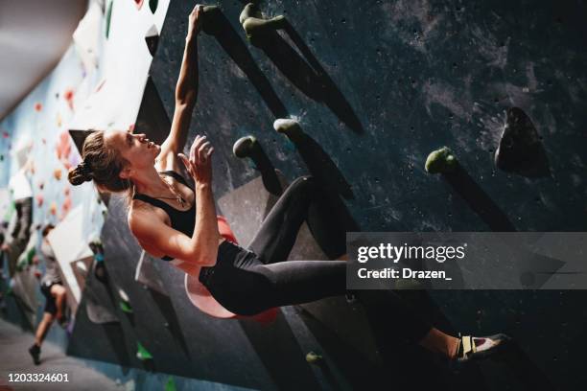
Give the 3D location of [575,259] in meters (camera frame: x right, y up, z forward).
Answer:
(0.75, -0.17, 1.52)

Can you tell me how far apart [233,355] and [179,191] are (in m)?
0.80

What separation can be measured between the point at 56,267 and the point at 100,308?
75 cm

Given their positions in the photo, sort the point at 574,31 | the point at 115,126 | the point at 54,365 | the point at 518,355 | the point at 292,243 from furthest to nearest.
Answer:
the point at 54,365
the point at 115,126
the point at 292,243
the point at 518,355
the point at 574,31

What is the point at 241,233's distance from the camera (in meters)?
2.21

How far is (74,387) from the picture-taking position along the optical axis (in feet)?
9.87

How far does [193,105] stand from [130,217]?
0.50 metres

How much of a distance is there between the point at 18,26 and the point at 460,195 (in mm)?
2826

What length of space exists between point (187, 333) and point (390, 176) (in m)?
1.34

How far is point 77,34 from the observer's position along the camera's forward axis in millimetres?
2992

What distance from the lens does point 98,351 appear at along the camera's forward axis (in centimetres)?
342

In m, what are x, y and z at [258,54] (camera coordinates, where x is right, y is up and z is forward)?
(-0.12, 0.49, 1.96)

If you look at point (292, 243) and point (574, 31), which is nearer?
point (574, 31)

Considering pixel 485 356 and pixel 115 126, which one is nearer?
pixel 485 356

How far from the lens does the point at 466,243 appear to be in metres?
1.68

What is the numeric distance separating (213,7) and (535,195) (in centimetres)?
125

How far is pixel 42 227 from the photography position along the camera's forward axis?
4102 mm

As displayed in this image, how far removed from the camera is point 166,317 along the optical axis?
2678mm

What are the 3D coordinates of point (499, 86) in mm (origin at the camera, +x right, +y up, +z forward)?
(543, 287, 1501)

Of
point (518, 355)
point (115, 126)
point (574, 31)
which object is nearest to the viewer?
point (574, 31)

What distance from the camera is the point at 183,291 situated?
2.49 metres

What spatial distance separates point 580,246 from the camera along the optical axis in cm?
150

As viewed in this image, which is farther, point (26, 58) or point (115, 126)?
point (26, 58)
